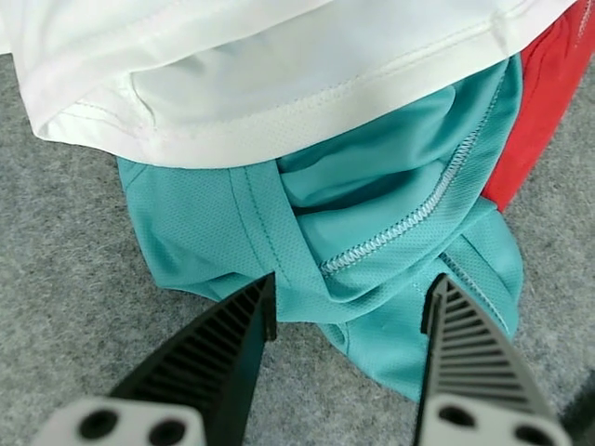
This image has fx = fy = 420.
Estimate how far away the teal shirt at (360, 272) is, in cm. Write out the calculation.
Actual size ≈ 10.2 cm
Endpoints: (326, 141), (390, 388)
Size in the image = √((390 - 326)² + (388 - 141)²) = 255 px
Distance = focal length × actual size / size in the image = 420 × 10.2 / 255 = 16.8 cm
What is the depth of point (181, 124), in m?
0.142
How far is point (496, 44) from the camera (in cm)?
15.3
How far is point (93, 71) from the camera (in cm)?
13.6
